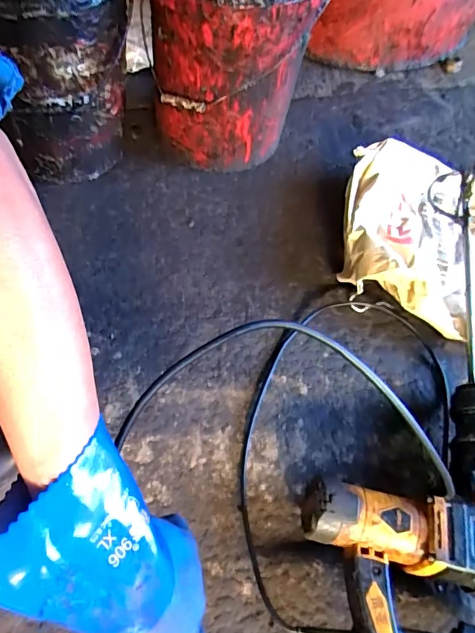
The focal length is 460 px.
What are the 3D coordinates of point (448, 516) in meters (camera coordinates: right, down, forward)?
(0.238, 0.239, 0.562)

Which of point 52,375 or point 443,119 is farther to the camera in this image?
point 443,119

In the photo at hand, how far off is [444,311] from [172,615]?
2.201 ft

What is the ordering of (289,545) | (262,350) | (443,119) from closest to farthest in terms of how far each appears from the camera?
1. (289,545)
2. (262,350)
3. (443,119)

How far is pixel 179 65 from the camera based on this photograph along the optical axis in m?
0.839

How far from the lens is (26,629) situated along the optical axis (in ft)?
1.593

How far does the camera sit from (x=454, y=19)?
1271 mm

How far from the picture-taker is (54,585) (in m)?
0.225

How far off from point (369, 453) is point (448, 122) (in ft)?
2.873

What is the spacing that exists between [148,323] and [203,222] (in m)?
0.248

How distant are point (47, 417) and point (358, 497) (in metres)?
0.452

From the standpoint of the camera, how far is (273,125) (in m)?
0.937

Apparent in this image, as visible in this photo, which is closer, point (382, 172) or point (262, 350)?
point (262, 350)

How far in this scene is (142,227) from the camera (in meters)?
0.894

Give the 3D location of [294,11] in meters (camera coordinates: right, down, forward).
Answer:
(0.074, -0.465, 0.786)

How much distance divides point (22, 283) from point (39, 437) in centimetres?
8.5

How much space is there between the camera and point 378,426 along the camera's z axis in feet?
2.347

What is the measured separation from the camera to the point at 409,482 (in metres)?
0.682

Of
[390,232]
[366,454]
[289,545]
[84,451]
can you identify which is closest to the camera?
[84,451]

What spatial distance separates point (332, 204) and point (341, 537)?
23.89 inches

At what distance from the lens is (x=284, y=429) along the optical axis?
2.264ft

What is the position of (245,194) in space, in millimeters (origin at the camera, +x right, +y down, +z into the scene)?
(2, -237, 968)
